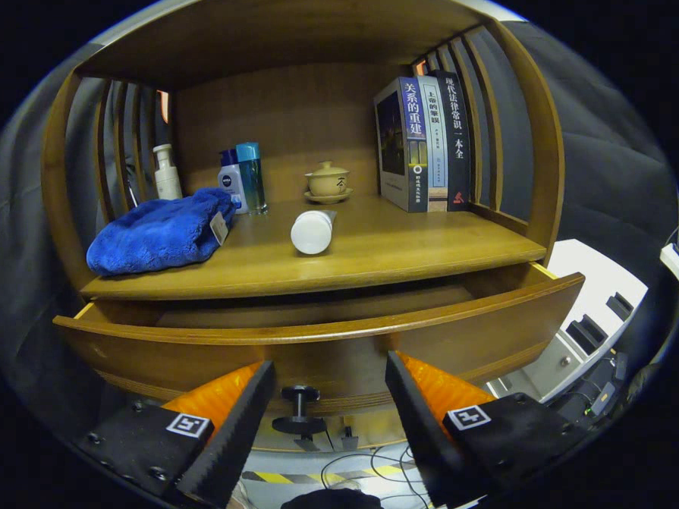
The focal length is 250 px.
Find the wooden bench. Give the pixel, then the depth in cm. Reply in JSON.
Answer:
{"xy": [410, 246], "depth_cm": 24.7}

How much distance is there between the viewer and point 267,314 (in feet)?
1.09

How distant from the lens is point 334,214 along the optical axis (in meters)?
0.35

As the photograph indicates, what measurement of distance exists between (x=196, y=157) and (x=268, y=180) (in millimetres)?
190

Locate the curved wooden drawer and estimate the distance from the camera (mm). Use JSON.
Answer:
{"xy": [319, 344], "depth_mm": 130}

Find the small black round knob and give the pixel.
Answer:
(299,410)

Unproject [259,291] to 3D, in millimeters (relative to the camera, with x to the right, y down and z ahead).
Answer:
(-66, 35, 197)

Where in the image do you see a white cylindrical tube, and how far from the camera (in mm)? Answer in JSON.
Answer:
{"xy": [313, 231], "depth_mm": 228}

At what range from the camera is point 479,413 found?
0.06m

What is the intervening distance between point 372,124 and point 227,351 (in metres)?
0.53

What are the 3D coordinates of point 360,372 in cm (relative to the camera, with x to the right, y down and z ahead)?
(1.5, 8.6, 14.2)

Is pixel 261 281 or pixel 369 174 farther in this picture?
pixel 369 174

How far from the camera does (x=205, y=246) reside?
0.25 meters

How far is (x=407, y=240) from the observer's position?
10.36 inches

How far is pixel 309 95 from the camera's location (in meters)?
0.42

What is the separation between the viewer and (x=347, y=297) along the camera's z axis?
0.36m

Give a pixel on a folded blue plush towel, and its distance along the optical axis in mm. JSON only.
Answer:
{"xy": [161, 234], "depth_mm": 212}

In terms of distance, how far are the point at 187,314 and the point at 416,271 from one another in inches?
13.47

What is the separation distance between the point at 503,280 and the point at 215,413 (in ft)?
1.09

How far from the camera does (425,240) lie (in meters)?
0.26

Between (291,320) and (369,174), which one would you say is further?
(369,174)

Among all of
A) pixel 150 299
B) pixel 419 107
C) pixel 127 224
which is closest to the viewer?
pixel 150 299
